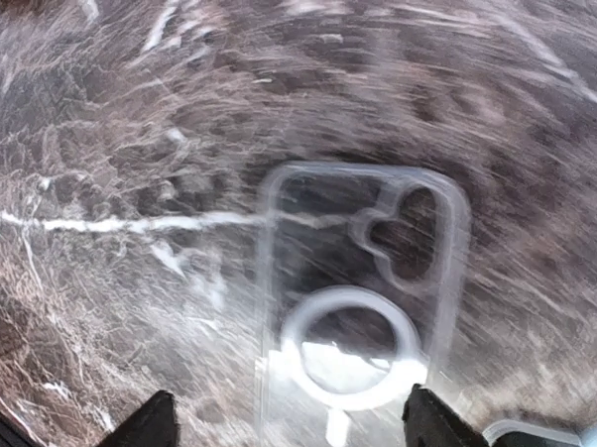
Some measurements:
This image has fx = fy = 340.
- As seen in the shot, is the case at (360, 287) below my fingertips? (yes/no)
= No
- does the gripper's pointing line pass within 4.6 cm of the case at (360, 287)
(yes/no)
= Yes
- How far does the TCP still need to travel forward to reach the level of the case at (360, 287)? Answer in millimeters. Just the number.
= 51
